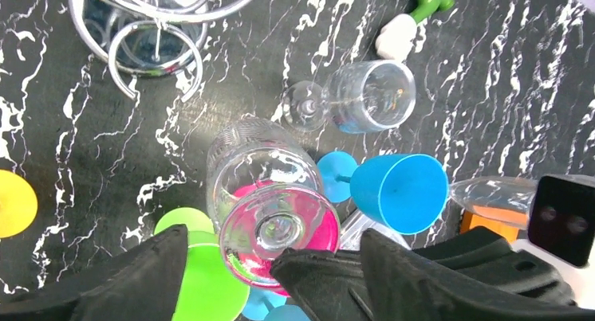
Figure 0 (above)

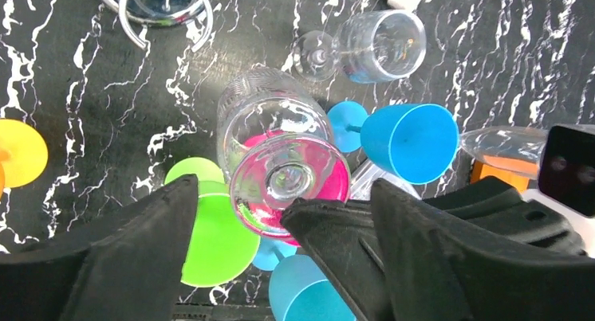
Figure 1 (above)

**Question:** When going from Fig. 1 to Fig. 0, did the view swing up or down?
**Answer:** up

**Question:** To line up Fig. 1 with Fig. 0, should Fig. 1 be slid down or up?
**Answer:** down

